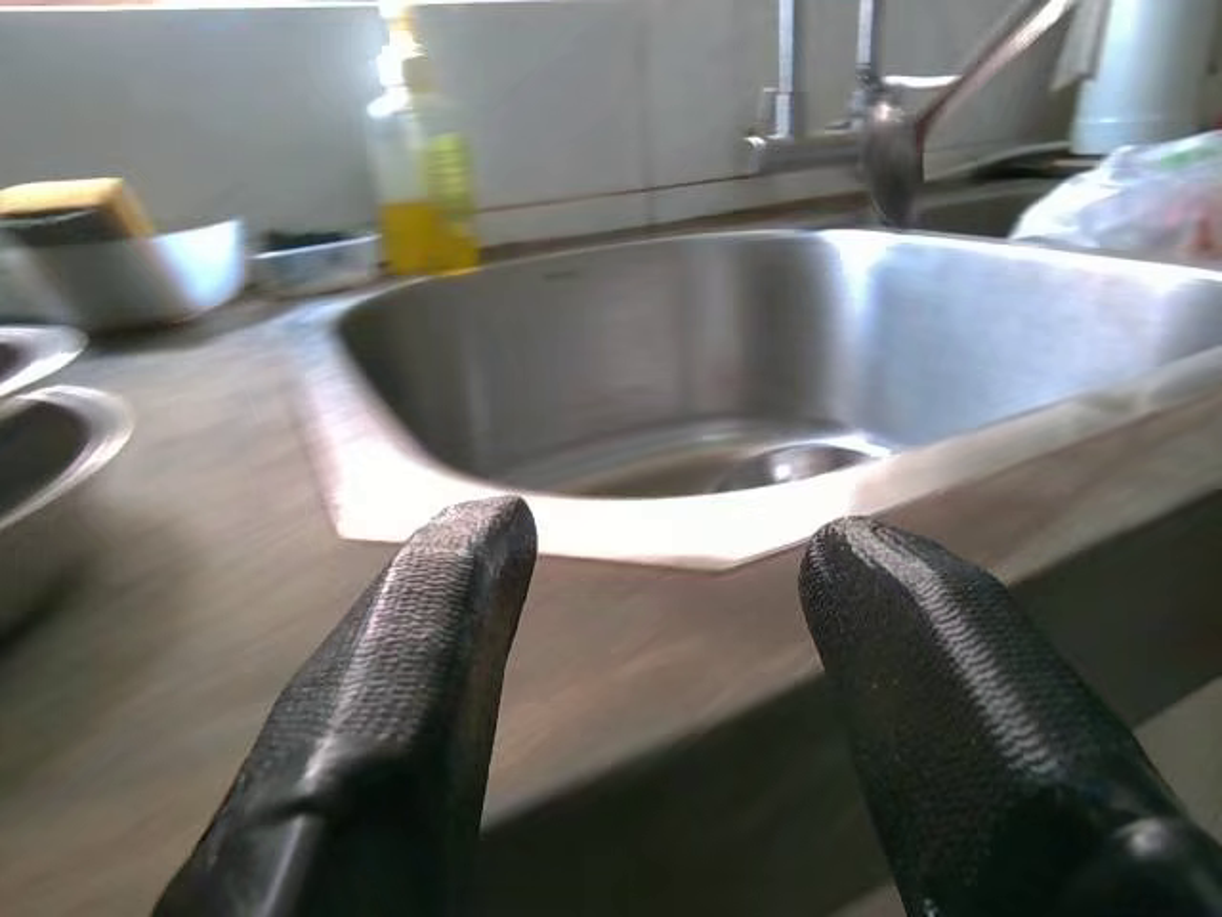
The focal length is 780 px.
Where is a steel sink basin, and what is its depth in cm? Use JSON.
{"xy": [638, 383], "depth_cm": 70.2}
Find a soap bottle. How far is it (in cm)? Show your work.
Location: (417, 144)
Opposite edges: (368, 141), (460, 132)
Size in pixels = √((460 - 368)² + (141 - 132)²) = 92 px
Physical size ≈ 6.7 cm
Depth = focal length × physical size / size in pixels = 780 × 6.7 / 92 = 56.8 cm
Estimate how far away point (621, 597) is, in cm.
17.1
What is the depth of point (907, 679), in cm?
7.5
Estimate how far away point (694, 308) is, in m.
0.692
